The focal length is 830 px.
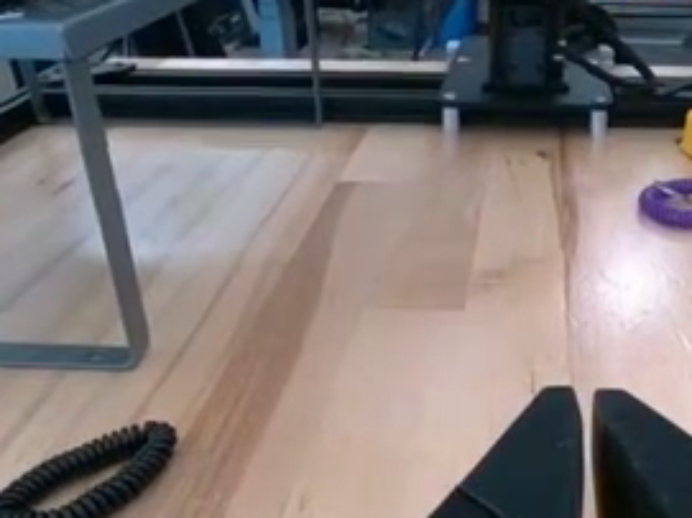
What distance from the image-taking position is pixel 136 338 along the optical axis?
35.4 centimetres

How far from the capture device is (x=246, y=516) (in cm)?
27.2

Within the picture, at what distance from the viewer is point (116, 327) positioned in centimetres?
38.9

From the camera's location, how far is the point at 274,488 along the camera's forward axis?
0.928 ft

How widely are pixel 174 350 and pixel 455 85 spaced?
0.333m

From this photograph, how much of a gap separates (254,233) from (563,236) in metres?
0.167

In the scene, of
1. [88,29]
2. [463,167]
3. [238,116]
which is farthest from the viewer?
[238,116]

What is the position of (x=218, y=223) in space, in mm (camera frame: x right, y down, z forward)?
(-67, -19, 482)

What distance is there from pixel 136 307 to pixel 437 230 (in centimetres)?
17.0

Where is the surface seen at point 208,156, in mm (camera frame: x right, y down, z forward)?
(-88, -68, 583)

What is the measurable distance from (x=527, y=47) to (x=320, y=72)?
176 mm

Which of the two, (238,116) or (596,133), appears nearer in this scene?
(596,133)

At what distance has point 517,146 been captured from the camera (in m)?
0.560

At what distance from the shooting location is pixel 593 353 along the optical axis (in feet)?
1.094

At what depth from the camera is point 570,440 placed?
8.4cm

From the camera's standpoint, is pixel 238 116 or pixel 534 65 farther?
pixel 238 116

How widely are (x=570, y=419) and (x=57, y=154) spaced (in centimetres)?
56.6

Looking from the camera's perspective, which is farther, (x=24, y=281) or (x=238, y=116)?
(x=238, y=116)

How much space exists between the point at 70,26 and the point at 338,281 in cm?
16.5

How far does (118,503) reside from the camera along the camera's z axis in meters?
0.280

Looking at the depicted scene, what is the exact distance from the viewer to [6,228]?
1.639 feet

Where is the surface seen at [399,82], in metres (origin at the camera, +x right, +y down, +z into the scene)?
(0.044, -0.138, 0.657)

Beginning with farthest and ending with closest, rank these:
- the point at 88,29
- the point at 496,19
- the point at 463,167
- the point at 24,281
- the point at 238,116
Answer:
the point at 238,116, the point at 496,19, the point at 463,167, the point at 24,281, the point at 88,29
